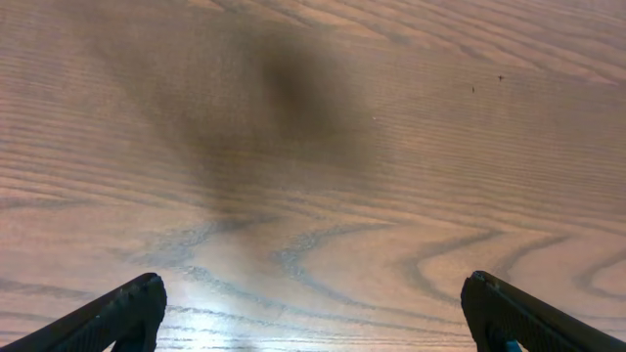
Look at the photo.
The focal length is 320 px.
[INFO] more distant of the spot at (x=108, y=302) / the spot at (x=85, y=234): spot at (x=85, y=234)
[INFO] depth at the spot at (x=491, y=88) (centimetres): 33.2
[INFO] the spot at (x=352, y=165) or the spot at (x=573, y=115) in front: spot at (x=352, y=165)
